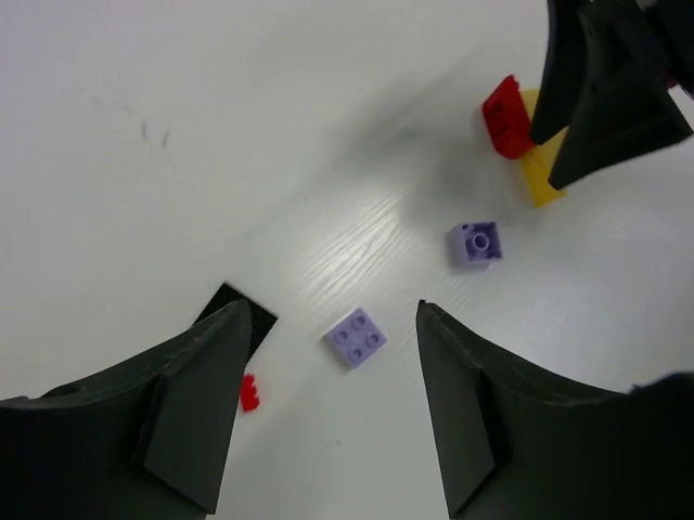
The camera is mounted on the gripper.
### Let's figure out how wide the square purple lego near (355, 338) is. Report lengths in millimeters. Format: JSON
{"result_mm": 32}

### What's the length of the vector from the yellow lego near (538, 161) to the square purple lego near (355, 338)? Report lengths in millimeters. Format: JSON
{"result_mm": 209}

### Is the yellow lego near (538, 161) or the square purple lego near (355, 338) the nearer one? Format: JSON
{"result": "square purple lego"}

